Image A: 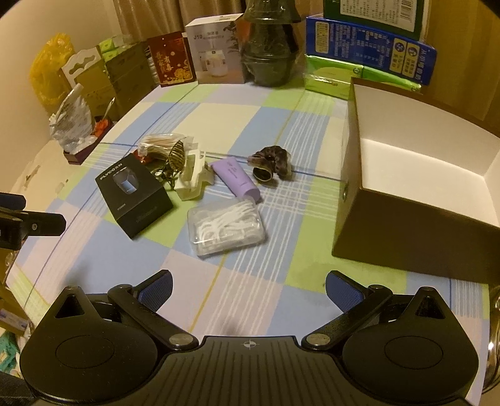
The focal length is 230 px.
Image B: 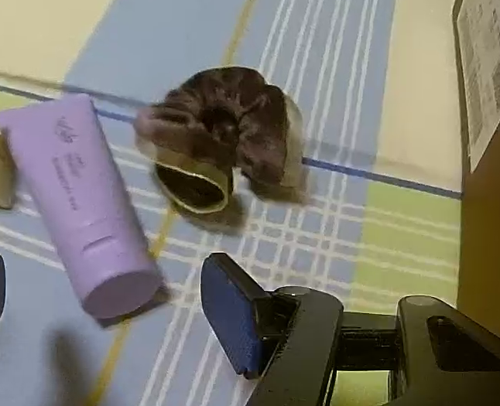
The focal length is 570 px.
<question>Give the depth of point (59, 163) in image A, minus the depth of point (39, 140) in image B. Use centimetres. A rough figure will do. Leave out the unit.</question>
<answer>75</answer>
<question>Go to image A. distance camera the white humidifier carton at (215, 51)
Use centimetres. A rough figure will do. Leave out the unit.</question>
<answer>46</answer>
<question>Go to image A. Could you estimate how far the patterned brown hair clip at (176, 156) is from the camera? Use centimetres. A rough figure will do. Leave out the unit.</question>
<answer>33</answer>
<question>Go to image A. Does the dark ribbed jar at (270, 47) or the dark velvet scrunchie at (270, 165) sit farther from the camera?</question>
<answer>dark ribbed jar</answer>
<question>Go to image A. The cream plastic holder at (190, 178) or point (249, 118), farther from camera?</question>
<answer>point (249, 118)</answer>
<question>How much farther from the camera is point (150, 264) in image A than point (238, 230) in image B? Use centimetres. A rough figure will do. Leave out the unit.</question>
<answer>5</answer>
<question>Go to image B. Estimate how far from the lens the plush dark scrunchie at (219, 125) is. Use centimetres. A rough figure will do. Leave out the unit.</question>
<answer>21</answer>
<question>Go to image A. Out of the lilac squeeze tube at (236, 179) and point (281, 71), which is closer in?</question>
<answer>lilac squeeze tube at (236, 179)</answer>
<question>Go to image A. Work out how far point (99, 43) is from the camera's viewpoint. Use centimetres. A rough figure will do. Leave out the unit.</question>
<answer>94</answer>
